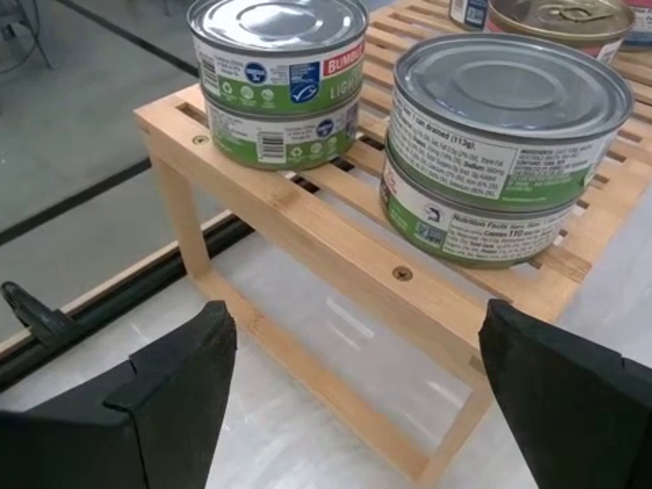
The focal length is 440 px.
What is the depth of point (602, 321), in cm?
36.9
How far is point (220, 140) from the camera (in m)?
0.229
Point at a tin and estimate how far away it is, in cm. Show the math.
Pixel: (480, 238)
Endpoints: (381, 196), (551, 242)
Size in the image = sqrt((551 - 381)^2 + (242 - 196)^2) = 176 px
Real size: about 7.3 cm
Depth = focal length * real size / size in the image = 440 * 7.3 / 176 = 18.2 cm
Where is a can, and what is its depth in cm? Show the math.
Pixel: (277, 46)
Endpoints: (197, 57), (361, 57)
Size in the image = 361 - 197 = 164 px
Real size: about 7.5 cm
Depth = focal length * real size / size in the image = 440 * 7.5 / 164 = 20.1 cm
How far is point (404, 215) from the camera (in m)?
0.185
